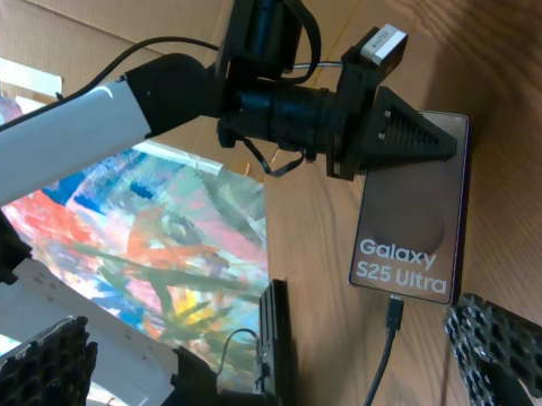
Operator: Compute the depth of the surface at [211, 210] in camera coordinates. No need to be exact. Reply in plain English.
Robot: It's about 997 mm away.
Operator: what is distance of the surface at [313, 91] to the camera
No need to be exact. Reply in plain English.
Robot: Estimated at 323 mm.
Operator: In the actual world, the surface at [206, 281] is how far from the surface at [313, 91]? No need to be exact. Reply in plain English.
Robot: About 974 mm.
